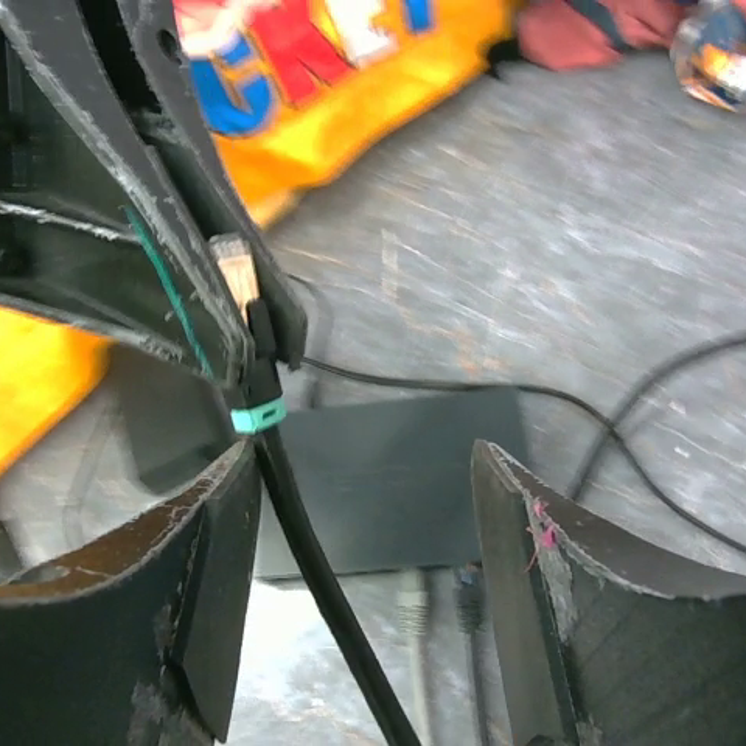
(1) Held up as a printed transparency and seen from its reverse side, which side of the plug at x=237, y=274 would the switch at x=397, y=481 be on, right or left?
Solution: Left.
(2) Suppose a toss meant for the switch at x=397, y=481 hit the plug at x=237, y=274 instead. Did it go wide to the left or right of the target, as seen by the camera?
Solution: Left.
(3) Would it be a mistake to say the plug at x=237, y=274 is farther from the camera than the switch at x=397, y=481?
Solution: Yes.
